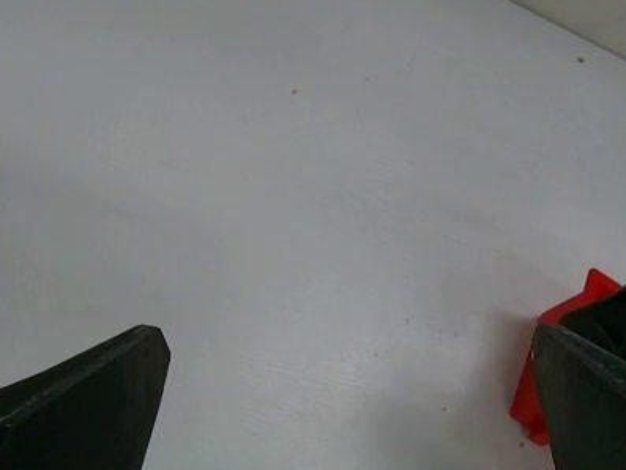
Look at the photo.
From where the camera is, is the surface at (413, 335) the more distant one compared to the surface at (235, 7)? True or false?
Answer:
False
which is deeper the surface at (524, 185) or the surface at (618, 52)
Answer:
The surface at (618, 52)
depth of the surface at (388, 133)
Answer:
54.5 cm
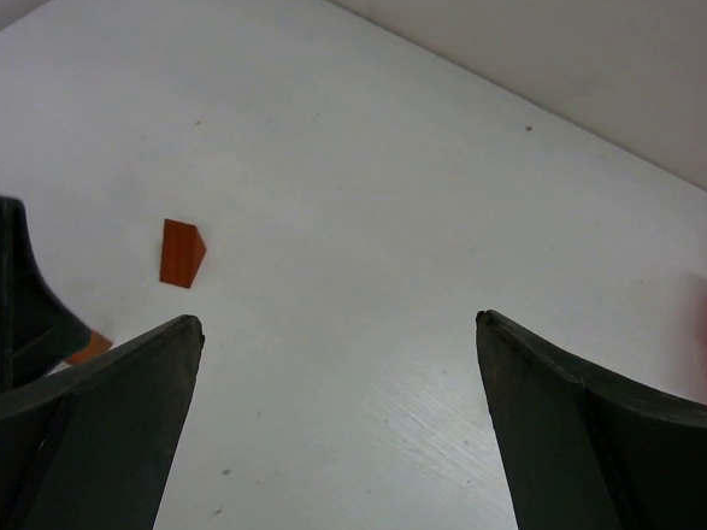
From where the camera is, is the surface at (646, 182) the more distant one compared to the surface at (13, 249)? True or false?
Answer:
True
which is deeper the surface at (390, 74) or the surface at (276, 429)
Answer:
The surface at (390, 74)
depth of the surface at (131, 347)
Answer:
11.3 cm
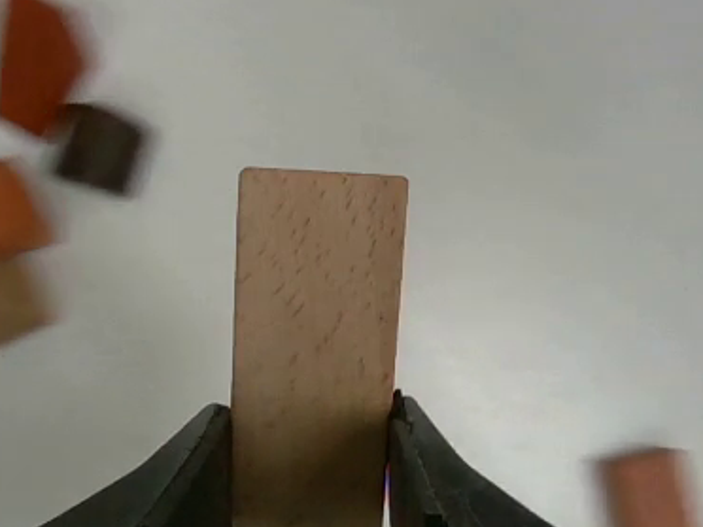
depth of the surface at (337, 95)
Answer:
31.9 cm
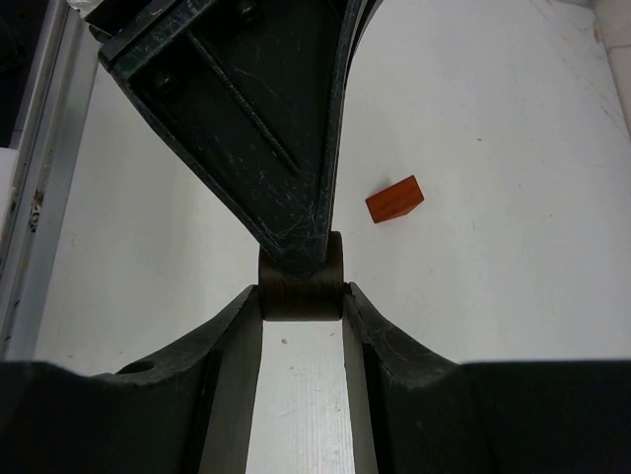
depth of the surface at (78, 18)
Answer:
42.5 cm
